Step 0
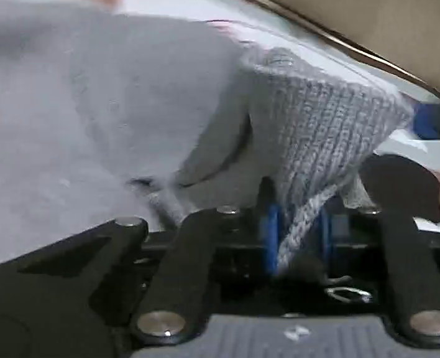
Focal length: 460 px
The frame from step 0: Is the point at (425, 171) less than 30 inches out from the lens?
Yes
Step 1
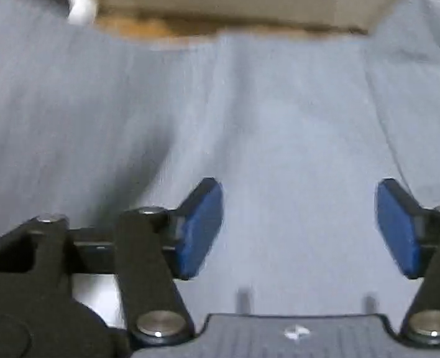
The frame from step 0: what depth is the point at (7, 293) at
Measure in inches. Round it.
3 inches
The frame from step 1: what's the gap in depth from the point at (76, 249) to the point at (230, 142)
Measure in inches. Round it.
9 inches
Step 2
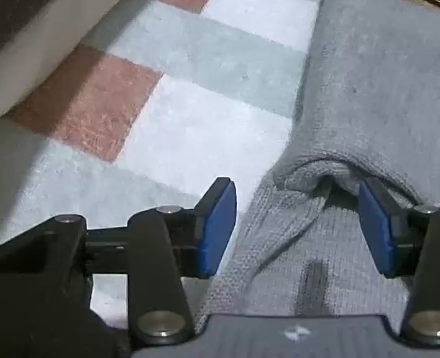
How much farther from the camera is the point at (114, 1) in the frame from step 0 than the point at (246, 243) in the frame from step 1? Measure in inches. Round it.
3 inches
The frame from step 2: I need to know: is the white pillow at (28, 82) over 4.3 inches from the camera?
Yes
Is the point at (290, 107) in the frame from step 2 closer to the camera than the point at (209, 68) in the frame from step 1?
Yes
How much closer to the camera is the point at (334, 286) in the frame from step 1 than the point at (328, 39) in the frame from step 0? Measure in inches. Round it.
11 inches
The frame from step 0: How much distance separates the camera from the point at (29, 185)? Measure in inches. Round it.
9 inches
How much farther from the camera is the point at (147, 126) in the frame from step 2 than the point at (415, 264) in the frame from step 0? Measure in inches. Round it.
7 inches
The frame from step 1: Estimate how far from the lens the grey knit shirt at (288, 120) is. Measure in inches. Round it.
13 inches
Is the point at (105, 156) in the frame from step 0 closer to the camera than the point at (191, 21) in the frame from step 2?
Yes
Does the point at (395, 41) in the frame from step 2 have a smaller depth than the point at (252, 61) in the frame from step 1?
Yes
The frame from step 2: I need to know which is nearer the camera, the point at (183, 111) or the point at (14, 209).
The point at (14, 209)
